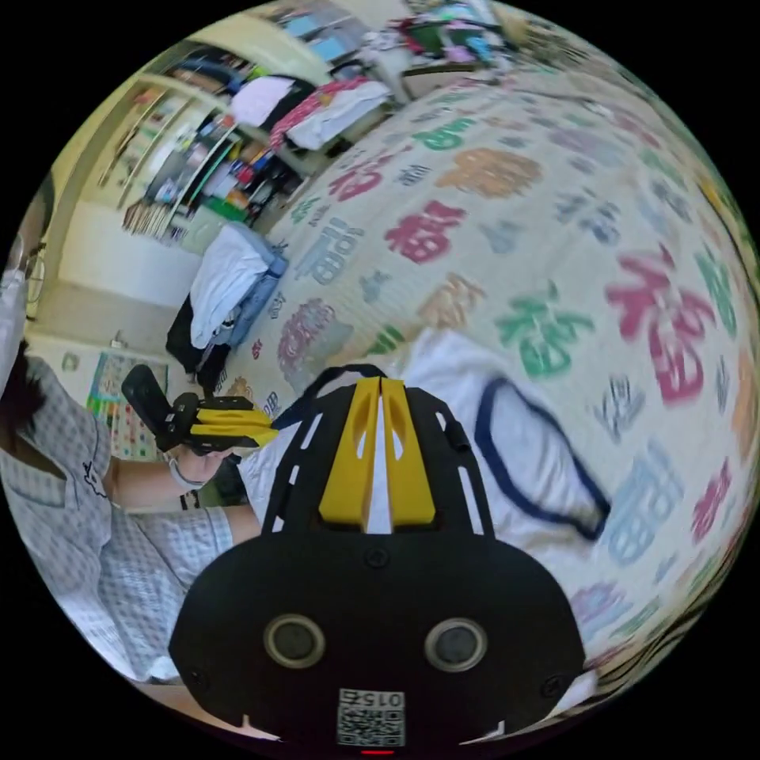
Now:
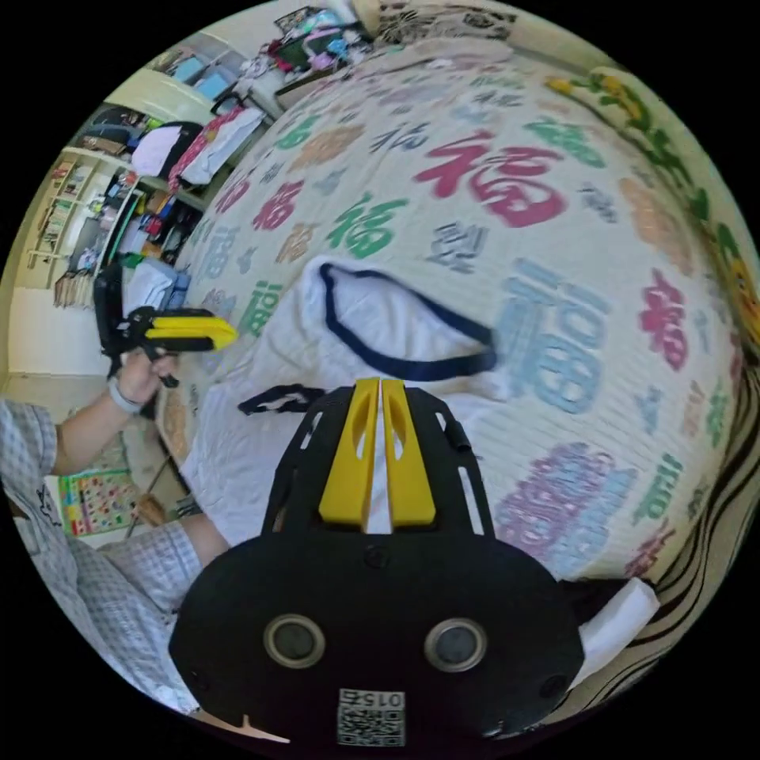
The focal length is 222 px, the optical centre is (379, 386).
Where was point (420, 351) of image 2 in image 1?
[553, 498]
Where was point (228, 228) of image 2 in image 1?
[347, 225]
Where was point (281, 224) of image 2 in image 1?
[430, 261]
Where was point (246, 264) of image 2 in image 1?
[373, 291]
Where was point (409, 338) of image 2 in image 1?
[549, 483]
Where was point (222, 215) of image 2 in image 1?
[339, 203]
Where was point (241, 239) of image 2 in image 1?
[367, 251]
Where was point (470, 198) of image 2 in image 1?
[646, 350]
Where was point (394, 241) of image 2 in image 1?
[571, 373]
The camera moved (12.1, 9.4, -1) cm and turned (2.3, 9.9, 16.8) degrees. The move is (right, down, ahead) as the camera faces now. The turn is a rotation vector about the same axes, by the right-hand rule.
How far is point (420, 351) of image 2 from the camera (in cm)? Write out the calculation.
In image 1: (553, 498)
Lens distortion: too large to triangulate
Depth by eye ≈ 18.8 cm
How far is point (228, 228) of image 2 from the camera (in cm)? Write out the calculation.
In image 1: (347, 225)
Lens distortion: too large to triangulate
Depth by eye ≈ 32.1 cm
